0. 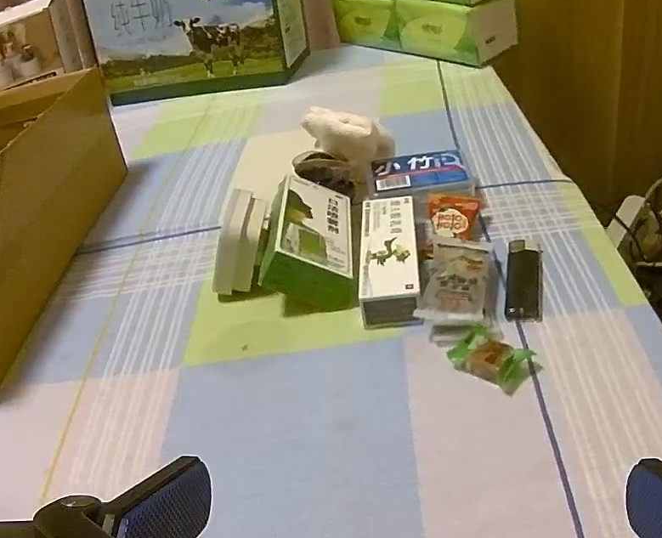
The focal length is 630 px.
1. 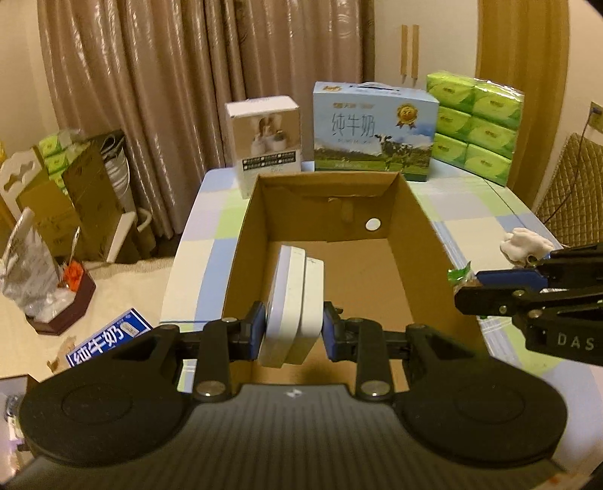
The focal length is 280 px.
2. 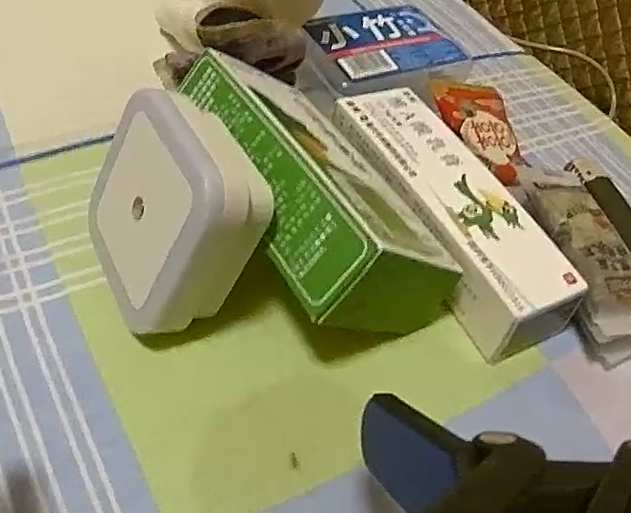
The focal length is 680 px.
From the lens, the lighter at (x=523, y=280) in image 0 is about 0.42 metres away.
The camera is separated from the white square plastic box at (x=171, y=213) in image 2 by 0.20 metres.
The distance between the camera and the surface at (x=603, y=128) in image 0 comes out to 1.00 metres.
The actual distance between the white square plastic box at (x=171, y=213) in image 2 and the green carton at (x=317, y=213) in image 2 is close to 0.04 metres.
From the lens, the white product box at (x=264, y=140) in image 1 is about 0.52 metres away.
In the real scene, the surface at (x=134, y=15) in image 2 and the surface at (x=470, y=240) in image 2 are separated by 0.23 metres, point to point.
